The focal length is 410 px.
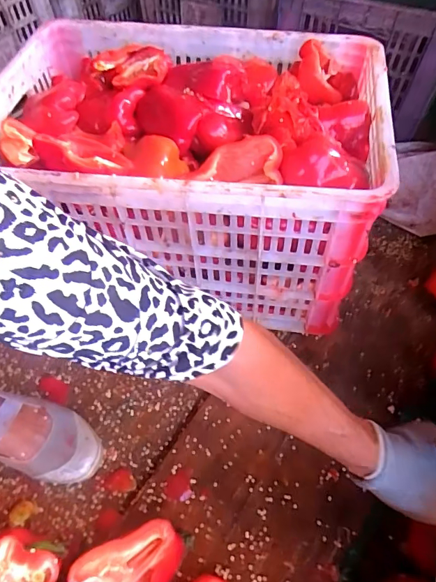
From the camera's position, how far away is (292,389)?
1.107 ft

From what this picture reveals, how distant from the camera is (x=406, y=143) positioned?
2.885 ft

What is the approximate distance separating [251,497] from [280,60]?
0.631 m

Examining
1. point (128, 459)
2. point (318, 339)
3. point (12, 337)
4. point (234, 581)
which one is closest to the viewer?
point (12, 337)

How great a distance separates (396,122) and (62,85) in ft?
2.179

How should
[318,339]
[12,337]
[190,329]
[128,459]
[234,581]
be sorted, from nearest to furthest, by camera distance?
[12,337], [190,329], [234,581], [128,459], [318,339]

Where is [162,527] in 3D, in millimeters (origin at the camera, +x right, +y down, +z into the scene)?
(-63, 273, 488)

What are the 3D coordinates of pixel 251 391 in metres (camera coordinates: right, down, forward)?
(0.026, 0.078, 0.326)

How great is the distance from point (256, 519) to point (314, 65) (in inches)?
24.02

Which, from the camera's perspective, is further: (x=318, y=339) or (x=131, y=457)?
(x=318, y=339)

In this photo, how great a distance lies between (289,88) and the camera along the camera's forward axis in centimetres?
56.6

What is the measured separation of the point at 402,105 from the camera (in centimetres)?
82.8

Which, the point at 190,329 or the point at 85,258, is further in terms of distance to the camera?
the point at 190,329

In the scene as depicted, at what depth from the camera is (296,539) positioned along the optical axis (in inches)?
20.19

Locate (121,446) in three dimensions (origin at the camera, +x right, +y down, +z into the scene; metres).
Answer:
(-0.134, 0.215, 0.582)

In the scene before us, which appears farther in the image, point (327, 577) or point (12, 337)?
point (327, 577)

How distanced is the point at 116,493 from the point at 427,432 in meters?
0.389

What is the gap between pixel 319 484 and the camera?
544 mm

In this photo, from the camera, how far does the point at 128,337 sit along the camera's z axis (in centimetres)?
25.0

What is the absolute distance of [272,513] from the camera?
0.525 meters

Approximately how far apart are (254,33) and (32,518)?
29.13 inches

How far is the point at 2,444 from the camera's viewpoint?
0.528 metres

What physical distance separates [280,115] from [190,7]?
556 millimetres
